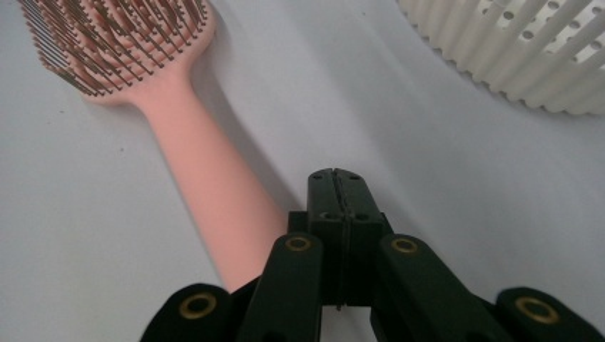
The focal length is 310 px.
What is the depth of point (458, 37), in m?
0.114
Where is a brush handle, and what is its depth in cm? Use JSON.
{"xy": [239, 217], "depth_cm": 8.8}
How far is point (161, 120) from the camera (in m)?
0.112
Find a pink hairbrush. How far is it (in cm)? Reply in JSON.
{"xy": [120, 46], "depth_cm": 13.1}
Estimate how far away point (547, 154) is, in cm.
11.6
